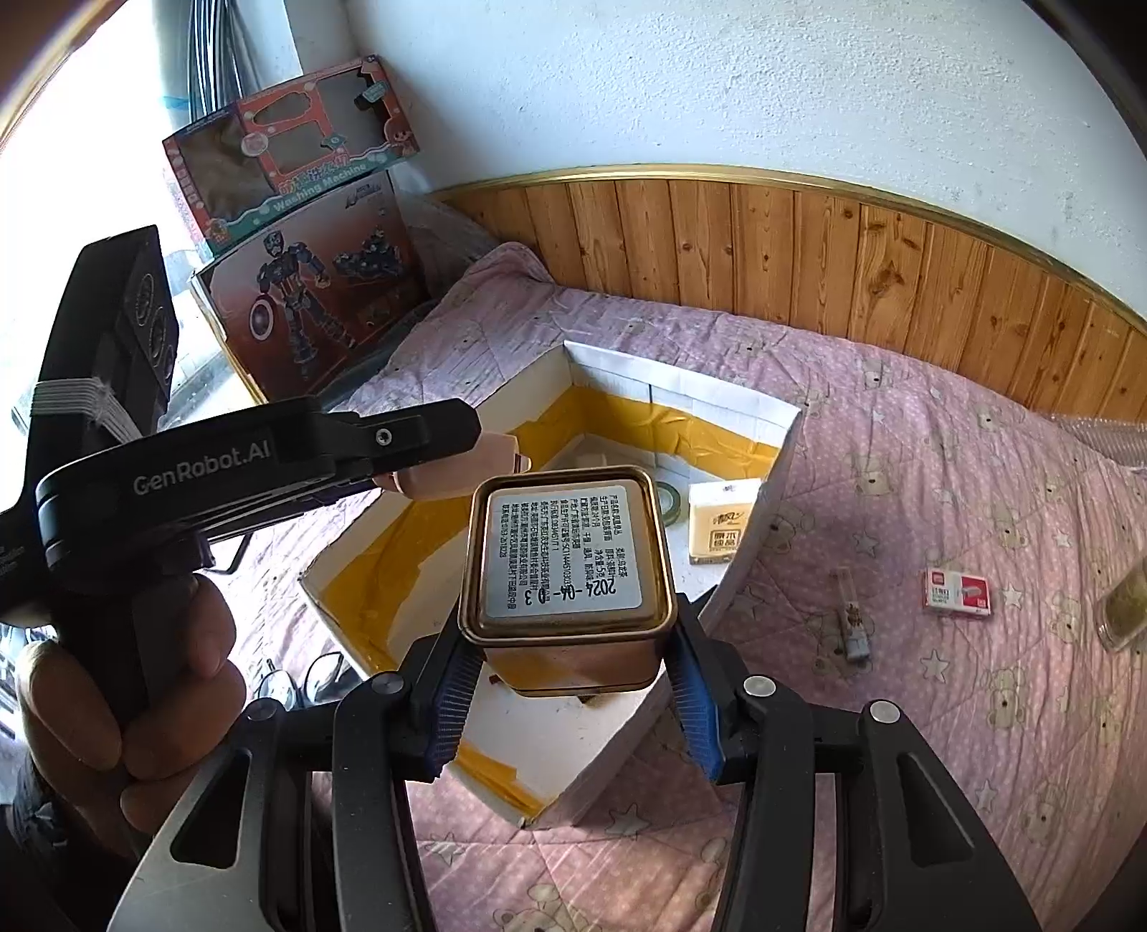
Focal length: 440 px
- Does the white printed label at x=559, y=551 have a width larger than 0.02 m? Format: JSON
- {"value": true}
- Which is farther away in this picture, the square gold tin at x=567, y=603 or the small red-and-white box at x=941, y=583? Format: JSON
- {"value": "small red-and-white box"}
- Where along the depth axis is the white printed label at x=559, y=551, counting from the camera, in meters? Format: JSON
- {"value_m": 0.099}
